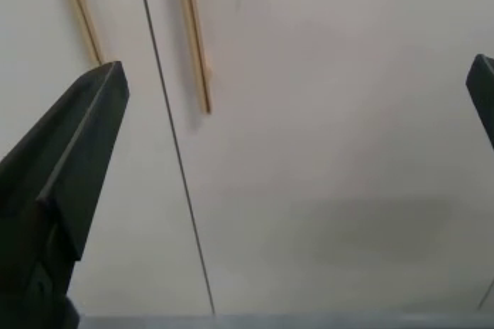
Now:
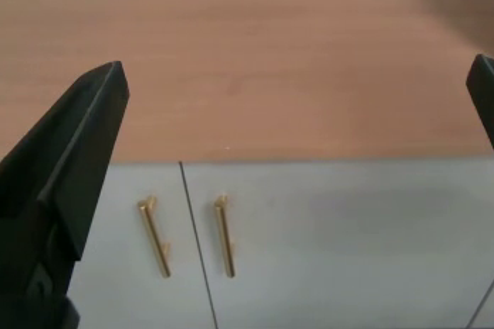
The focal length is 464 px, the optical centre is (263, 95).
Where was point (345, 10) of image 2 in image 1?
out of view
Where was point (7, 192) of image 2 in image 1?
on the gripper
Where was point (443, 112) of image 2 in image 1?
out of view
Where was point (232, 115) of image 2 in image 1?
out of view
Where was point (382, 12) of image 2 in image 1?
out of view
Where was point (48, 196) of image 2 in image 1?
on the gripper
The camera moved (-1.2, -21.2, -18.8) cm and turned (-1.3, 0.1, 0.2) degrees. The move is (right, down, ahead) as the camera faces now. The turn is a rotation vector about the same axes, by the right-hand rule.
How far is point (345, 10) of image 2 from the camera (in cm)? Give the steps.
Same point in image 1: out of view, so can't triangulate
Depth by eye ≈ 61.7 cm
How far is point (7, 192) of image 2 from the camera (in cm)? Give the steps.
Same point in image 1: it moves with the camera, so can't triangulate
Depth by eye ≈ 8.4 cm
